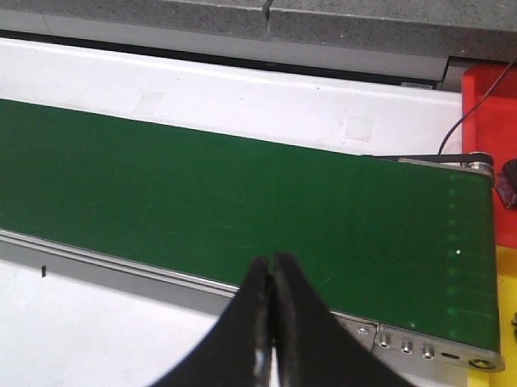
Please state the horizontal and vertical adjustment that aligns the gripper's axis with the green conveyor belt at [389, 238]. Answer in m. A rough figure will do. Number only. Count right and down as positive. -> [0.09, 0.09]
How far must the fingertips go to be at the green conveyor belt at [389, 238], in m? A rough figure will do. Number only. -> 0.23
